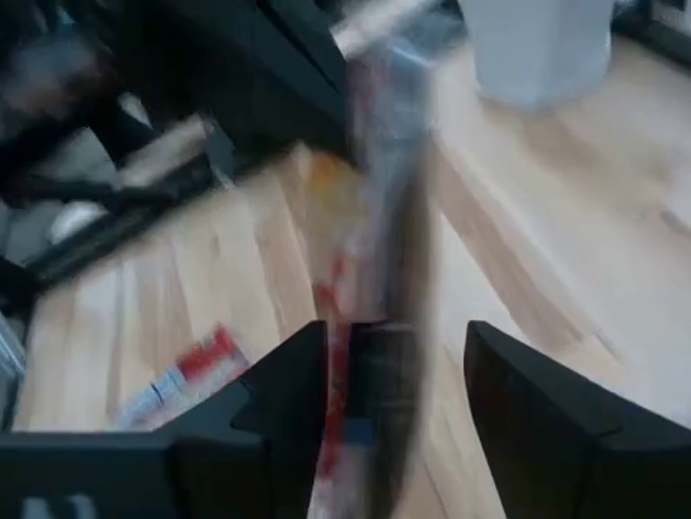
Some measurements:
Question: please estimate depth for the spot at (269, 80)
Report lengths in meters. Reply in plain English.
Answer: Approximately 0.134 meters.

Question: farther from camera: the spot at (547, 479) or the spot at (3, 244)? Reply in plain English.
Answer: The spot at (3, 244) is deeper.

Question: Report the depth value at the spot at (438, 163). Report lengths in meters. Reply in plain English.
Answer: Estimated at 0.431 meters.

Question: Which is further into the scene, the spot at (439, 32) or the spot at (429, 459)? Reply in plain English.
Answer: I'd go with the spot at (439, 32).

Question: Report the depth value at the spot at (474, 358). Report lengths in meters. Reply in plain English.
Answer: Somewhere near 0.097 meters.

